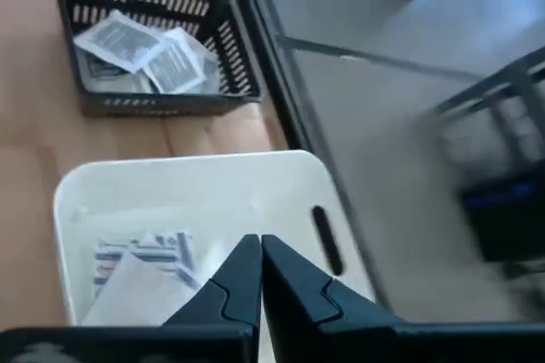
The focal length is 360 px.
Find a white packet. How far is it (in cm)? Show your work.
Location: (121, 41)
Edge pixels: (93, 26), (153, 57)
Span in the image = √((153 − 93)² + (57 − 26)²) = 68 px
Real span ≈ 5.0 cm
Distance from the camera = focal length × real span / span in the image = 360 × 5.0 / 68 = 26.5 cm
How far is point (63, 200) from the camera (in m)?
0.17
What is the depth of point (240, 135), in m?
0.35
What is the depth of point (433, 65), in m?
2.89
